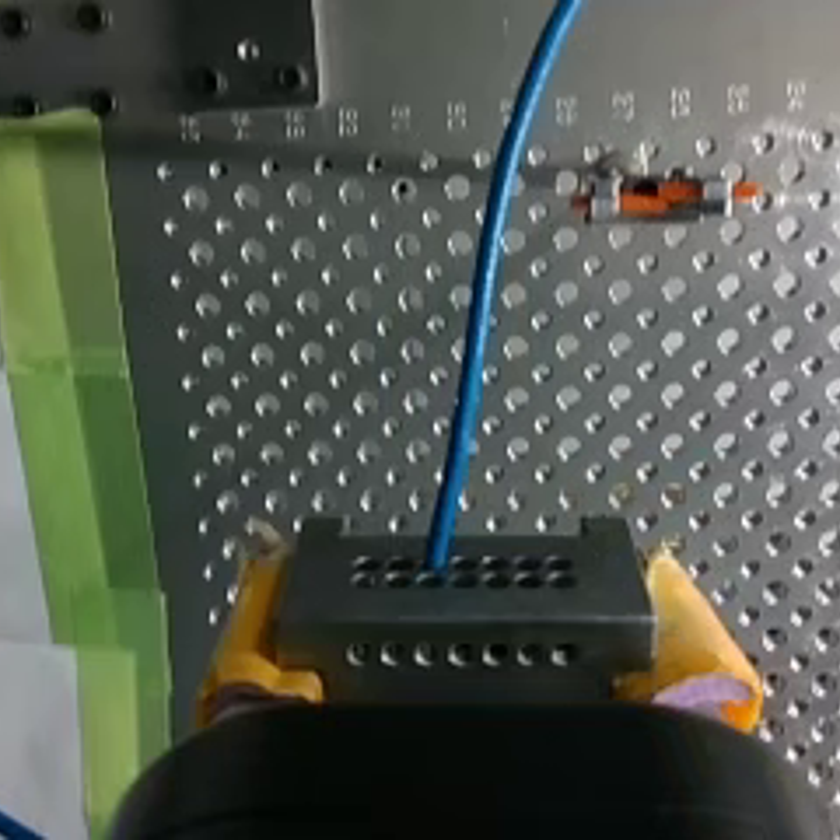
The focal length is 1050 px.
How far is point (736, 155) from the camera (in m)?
0.379
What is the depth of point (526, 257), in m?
0.394
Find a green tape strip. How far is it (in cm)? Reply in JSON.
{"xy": [40, 166], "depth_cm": 40.3}
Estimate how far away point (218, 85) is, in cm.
38.5
